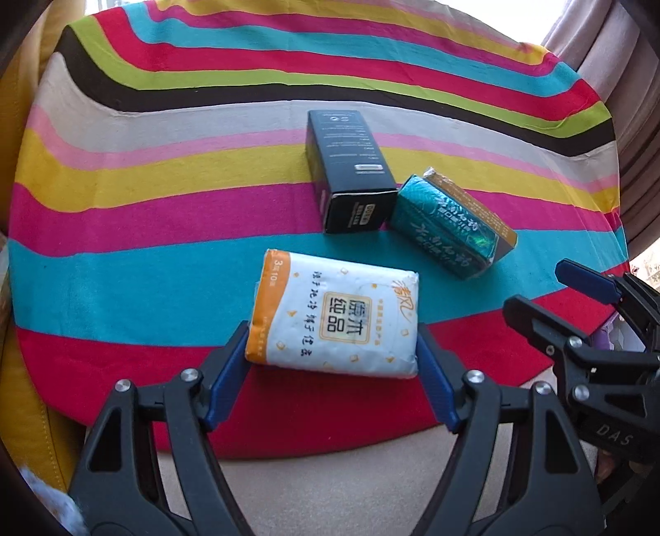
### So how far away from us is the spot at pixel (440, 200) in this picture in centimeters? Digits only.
13.9

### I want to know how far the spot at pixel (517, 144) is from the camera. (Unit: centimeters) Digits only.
27.4

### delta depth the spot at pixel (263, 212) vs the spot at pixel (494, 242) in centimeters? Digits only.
2.5

